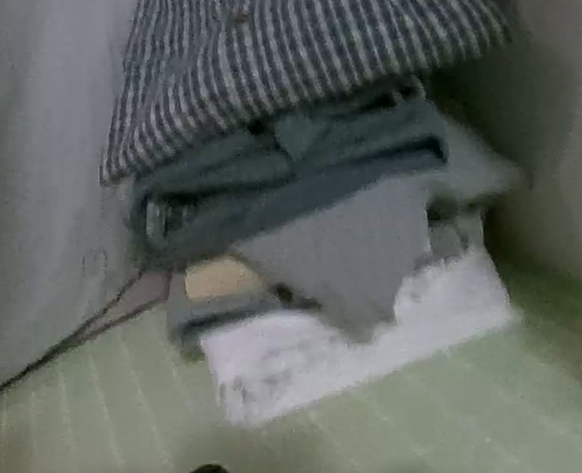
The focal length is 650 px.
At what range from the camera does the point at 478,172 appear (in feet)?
1.421

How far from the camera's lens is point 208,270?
0.448 metres

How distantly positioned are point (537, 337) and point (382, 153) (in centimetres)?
18.3

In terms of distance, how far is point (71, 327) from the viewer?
27.12 inches

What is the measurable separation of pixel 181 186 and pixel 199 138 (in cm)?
3.5

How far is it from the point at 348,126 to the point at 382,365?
0.183 meters

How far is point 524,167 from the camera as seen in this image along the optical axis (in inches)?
19.48

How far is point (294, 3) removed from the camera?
422 millimetres

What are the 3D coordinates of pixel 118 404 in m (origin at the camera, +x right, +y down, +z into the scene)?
(-0.163, 0.148, 0.569)

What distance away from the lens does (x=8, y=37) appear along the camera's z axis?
55.3cm

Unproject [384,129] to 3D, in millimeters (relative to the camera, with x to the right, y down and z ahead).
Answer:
(59, -70, 418)

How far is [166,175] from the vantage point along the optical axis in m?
0.439

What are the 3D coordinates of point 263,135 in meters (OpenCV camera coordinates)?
(-0.020, -0.067, 0.433)

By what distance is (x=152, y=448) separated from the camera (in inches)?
19.39

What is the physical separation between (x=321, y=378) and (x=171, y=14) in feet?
1.096

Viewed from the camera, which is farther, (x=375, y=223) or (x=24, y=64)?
(x=24, y=64)

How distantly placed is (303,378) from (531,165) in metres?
0.244

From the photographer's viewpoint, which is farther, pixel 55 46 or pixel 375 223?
pixel 55 46

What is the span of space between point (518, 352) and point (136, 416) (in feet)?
1.076

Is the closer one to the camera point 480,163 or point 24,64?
point 480,163

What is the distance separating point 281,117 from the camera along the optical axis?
0.425 metres
